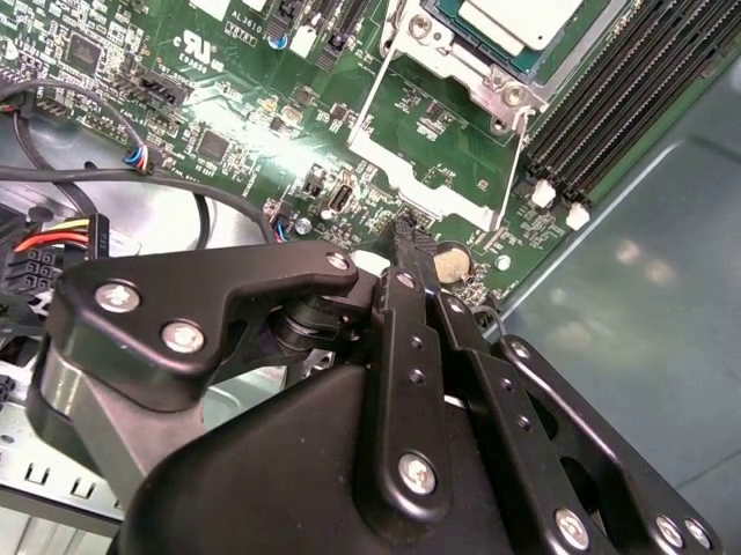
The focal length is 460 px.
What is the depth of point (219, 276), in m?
0.09
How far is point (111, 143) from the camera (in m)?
0.21
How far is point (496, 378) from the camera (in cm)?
9.5
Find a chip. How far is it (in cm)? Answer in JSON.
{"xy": [83, 54], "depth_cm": 18.0}
